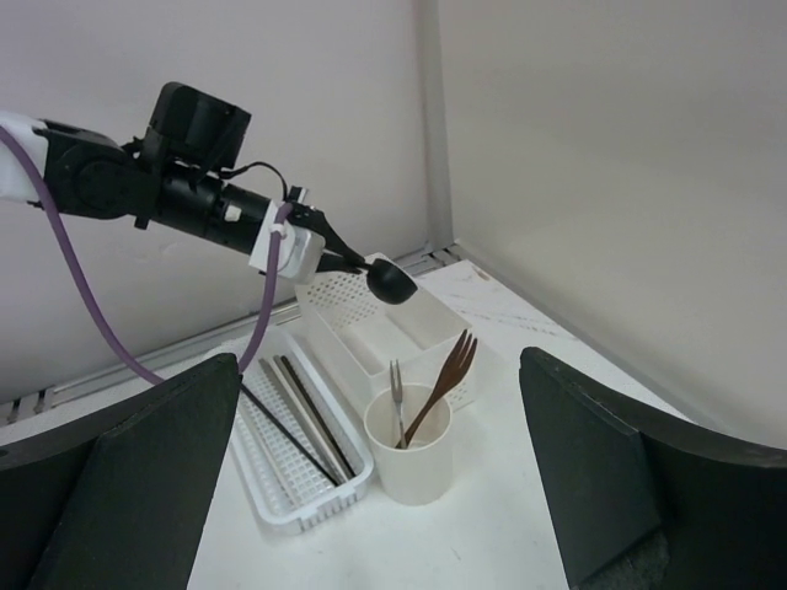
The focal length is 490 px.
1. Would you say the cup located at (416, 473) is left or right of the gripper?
Right
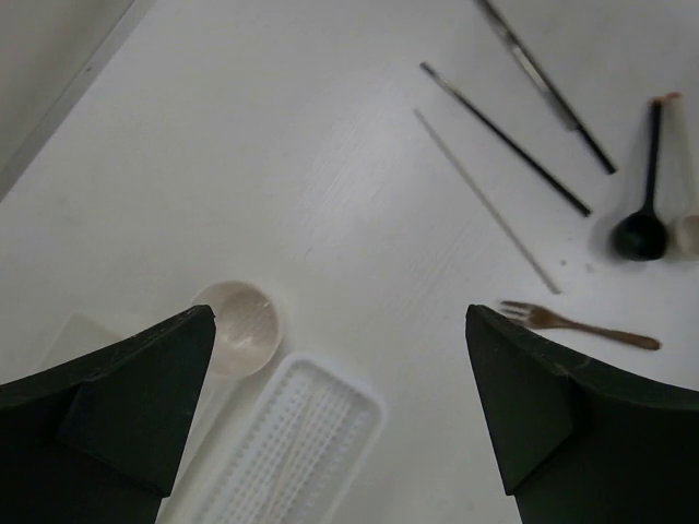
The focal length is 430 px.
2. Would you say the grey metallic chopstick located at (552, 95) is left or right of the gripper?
Right
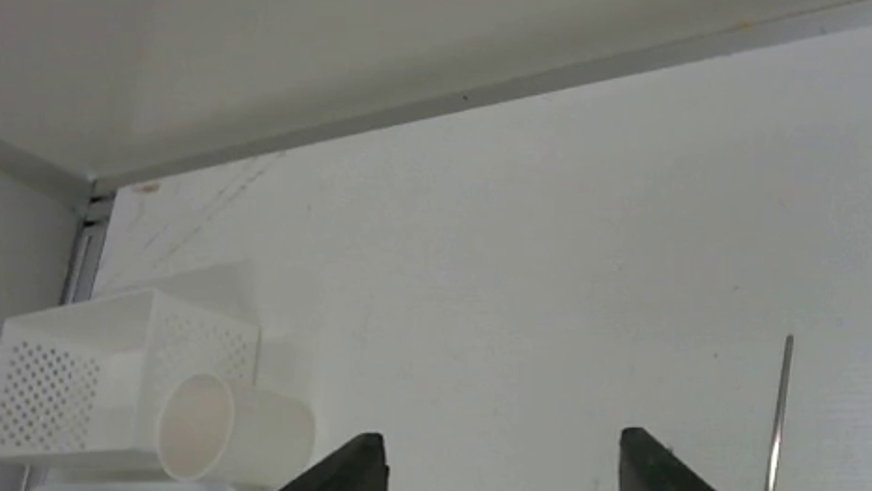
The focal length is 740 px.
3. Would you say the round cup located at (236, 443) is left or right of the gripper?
Left
